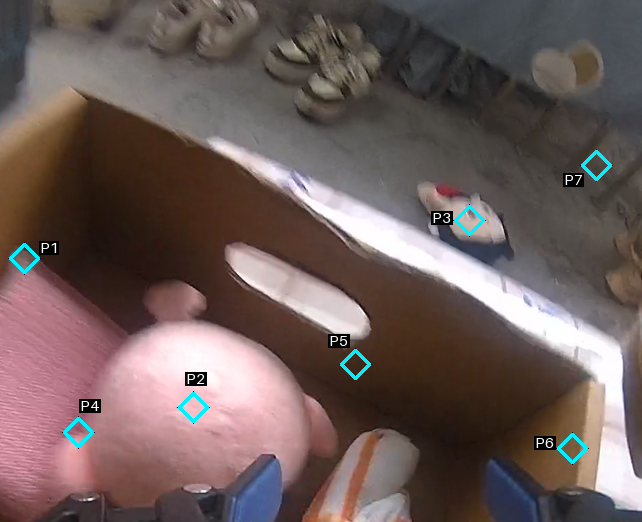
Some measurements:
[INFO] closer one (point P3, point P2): Point P2
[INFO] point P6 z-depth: 0.188m
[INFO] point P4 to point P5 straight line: 0.145m
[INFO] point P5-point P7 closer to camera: Point P5
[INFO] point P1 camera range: 0.228m
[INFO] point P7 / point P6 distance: 1.399m
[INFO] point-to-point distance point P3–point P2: 0.867m
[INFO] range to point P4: 0.201m
